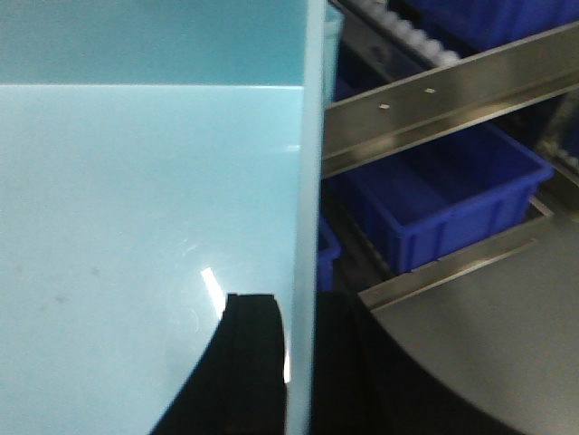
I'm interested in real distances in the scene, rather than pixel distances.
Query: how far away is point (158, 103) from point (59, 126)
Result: 5.0cm
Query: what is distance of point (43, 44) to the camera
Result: 22.4cm
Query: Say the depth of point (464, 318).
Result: 103.6cm
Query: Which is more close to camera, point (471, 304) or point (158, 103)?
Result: point (158, 103)
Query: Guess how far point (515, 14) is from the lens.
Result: 58.3cm
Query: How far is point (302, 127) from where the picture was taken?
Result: 13.2cm
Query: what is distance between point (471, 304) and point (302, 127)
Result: 102.4cm
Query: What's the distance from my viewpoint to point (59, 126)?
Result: 22.5cm
